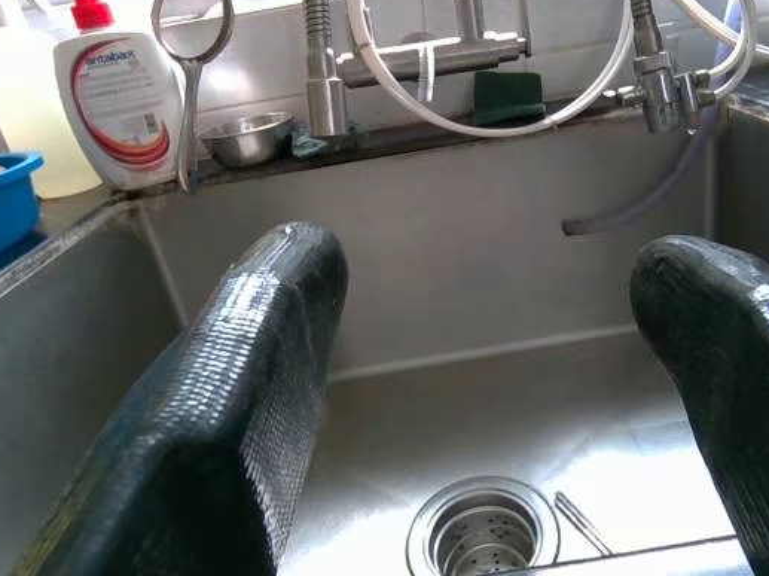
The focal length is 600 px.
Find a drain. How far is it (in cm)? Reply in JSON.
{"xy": [487, 524], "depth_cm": 42.9}
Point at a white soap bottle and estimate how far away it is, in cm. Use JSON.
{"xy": [119, 88], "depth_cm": 49.3}
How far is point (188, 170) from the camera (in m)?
0.521
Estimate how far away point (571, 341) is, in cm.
60.0
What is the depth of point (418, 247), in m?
0.557
